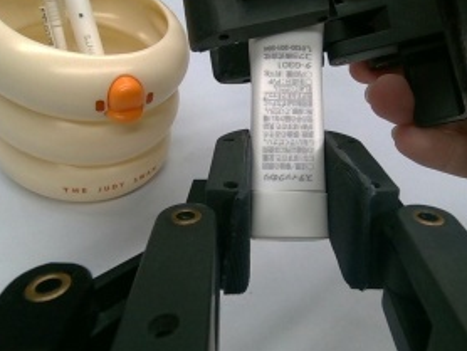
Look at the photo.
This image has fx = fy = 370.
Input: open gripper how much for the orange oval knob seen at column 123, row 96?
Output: about 1.5 centimetres
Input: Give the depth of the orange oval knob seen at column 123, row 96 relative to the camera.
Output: about 15.6 centimetres
